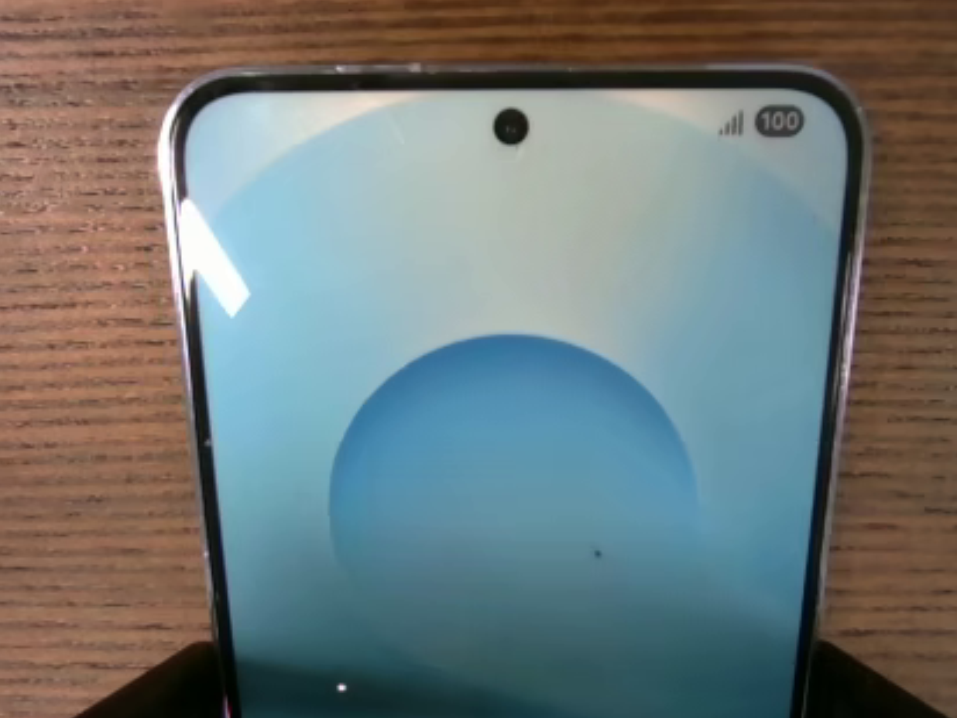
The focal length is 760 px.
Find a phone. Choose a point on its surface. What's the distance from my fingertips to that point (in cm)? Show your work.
Where the fingertips would meet: pixel (509, 683), depth ≈ 9.5 cm
Phone: pixel (512, 261), depth ≈ 7.7 cm
Forward = object depth − fingertip depth = 7.7 − 9.5 = -1.8 cm
Right of the fingertips ≈ 0.0 cm
Down from the fingertips ≈ -4.9 cm
Straight-line distance = √(forward² + right² + down²) = √((-1.8)² + 0.0² + (-4.9)²) = 5.2 cm
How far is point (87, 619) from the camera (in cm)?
9.7
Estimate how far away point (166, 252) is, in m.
0.086
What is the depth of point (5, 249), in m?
0.086
